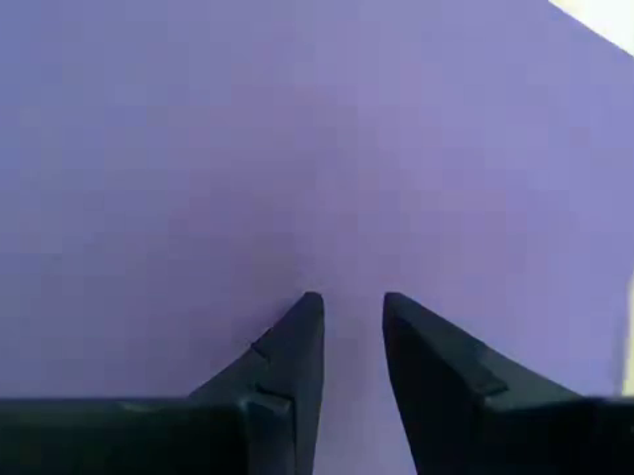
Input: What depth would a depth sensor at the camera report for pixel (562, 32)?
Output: 17.7 centimeters.
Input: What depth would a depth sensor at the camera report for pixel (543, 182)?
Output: 16.9 centimeters.
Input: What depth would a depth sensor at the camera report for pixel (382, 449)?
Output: 13.1 centimeters.
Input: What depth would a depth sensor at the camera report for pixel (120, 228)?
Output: 10.0 centimeters.
